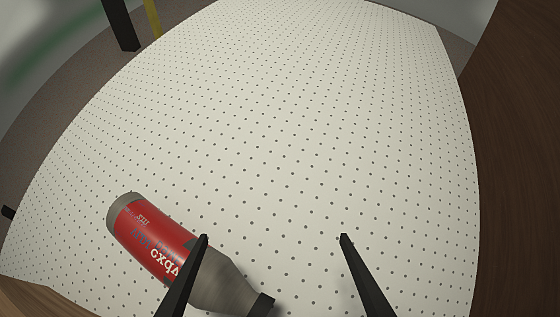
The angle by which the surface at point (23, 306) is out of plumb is 0 deg.
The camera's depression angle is 58 deg.
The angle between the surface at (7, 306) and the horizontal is 0 deg.
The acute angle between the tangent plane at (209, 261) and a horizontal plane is 37 deg.
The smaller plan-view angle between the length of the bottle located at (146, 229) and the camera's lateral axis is 27 deg.
